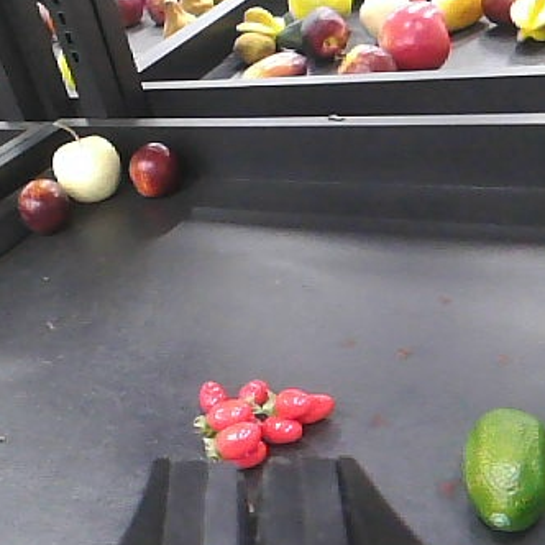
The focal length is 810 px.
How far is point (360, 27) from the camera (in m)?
1.342
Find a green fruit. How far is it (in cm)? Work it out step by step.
Location: (506, 468)
Edges: (508, 409), (508, 531)
Apparent span = 531 - 409 = 122 px
True span ≈ 7.4 cm
Depth = focal length · true span / apparent span = 810 · 7.4 / 122 = 49.1 cm
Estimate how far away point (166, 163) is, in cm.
96.8
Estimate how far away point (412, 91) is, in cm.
93.7
